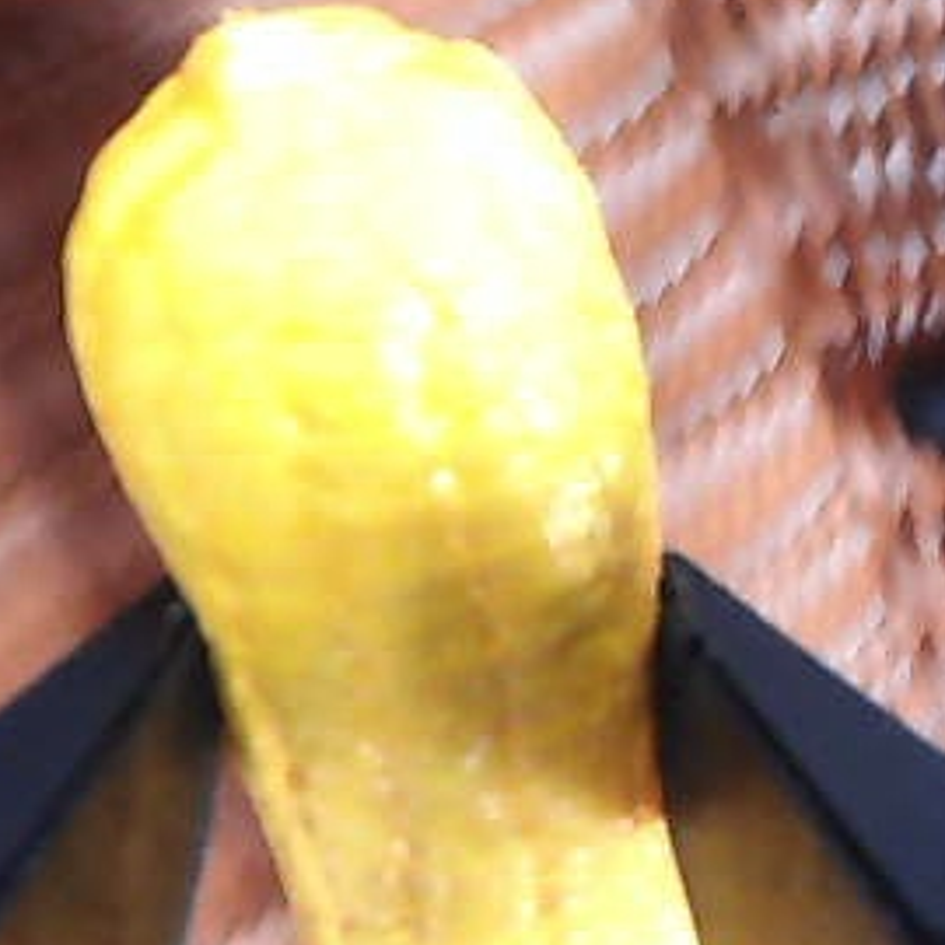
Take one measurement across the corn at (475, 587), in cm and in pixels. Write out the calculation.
Physical size ≈ 4.6 cm
Edge pixels: (220, 686), (658, 517)
Apparent size = √((658 - 220)² + (686 - 517)²) = 469 px
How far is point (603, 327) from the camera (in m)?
0.145
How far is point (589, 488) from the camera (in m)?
0.144
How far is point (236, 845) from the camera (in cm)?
22.5
